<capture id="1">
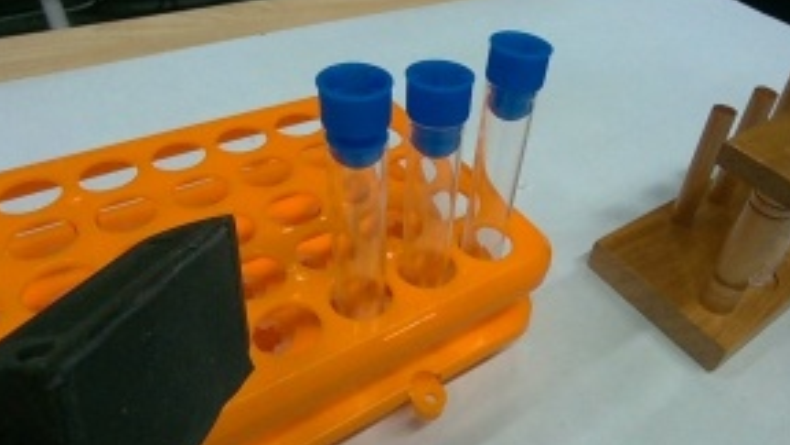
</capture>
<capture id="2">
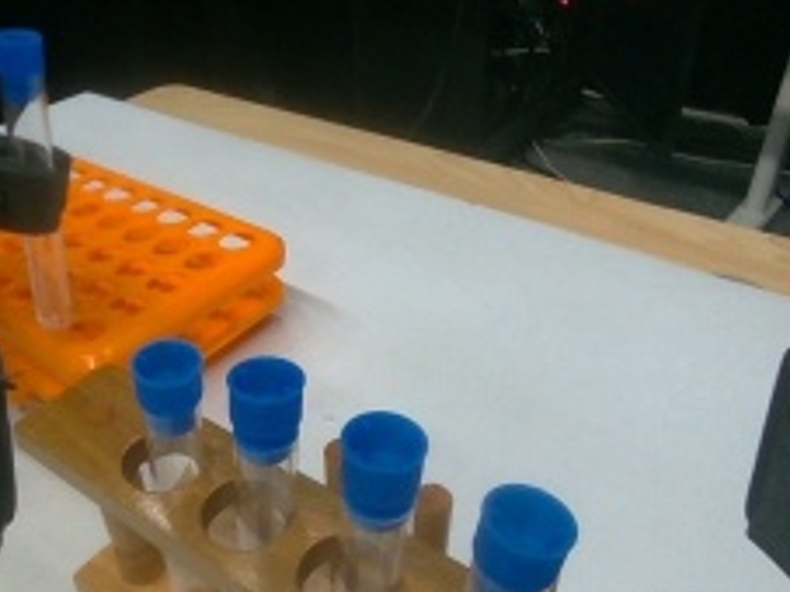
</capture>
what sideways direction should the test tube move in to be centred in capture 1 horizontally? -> Left
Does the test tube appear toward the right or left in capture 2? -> Right
